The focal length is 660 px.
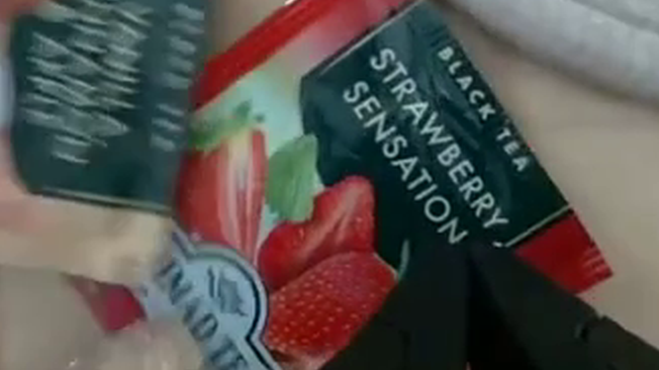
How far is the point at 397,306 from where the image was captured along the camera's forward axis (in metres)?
0.077

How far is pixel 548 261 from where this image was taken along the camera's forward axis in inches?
4.29

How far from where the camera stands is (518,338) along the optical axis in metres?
0.073

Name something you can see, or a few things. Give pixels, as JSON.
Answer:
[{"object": "red strawberry tea sachet", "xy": [356, 174]}]

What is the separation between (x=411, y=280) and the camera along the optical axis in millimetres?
85

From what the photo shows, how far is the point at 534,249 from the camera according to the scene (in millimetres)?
109

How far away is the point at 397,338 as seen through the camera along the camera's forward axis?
0.227ft
